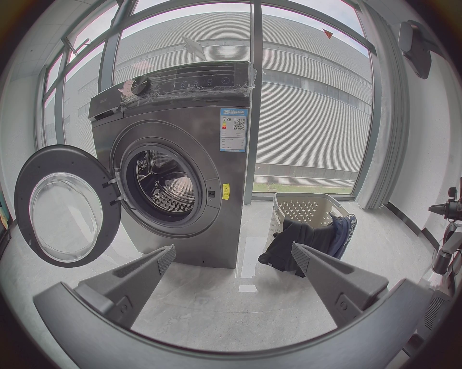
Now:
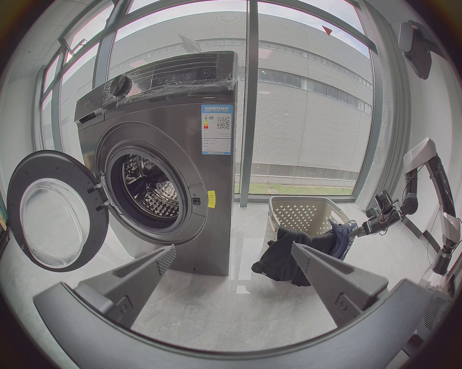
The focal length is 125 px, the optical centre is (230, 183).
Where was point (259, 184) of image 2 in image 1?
[259, 184]
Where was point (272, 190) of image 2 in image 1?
[273, 190]
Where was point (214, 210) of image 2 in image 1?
[227, 201]
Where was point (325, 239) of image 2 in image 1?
[326, 230]
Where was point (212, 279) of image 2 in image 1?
[220, 271]
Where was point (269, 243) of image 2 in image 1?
[275, 235]
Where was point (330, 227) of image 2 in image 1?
[330, 221]
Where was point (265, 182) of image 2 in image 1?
[265, 182]
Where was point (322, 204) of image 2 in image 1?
[323, 200]
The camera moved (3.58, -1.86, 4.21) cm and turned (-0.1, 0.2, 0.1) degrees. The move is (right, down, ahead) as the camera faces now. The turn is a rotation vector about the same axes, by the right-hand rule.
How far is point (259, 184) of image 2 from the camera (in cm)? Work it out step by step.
In image 1: (259, 184)
Lens distortion: small
With the camera's turn undone = (259, 184) rotated by (0.1, -0.2, -0.1) degrees = (259, 184)
Shift in x = 259 − 259 = 0 px, too small to triangulate
Depth ≈ 119.0 cm
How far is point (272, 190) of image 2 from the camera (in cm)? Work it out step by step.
In image 1: (273, 190)
Lens distortion: small
With the camera's turn undone = (273, 190) rotated by (0.1, -0.2, -0.1) degrees = (273, 190)
Shift in x = 273 − 272 = 1 px, too small to triangulate
Depth ≈ 121.6 cm
